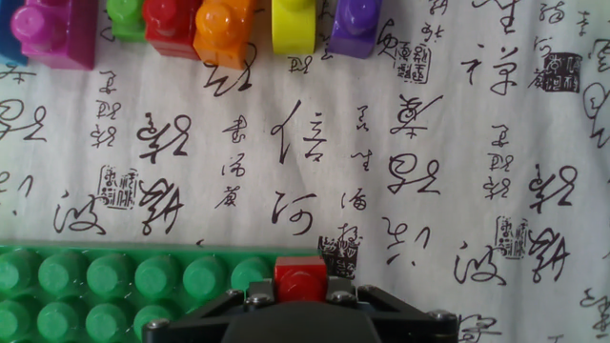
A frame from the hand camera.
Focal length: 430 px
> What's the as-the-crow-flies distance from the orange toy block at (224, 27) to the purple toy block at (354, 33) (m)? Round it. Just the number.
0.09
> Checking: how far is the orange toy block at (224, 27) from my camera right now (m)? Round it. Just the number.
0.28
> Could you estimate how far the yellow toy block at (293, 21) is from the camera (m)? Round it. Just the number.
0.30
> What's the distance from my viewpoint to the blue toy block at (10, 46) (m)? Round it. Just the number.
0.30
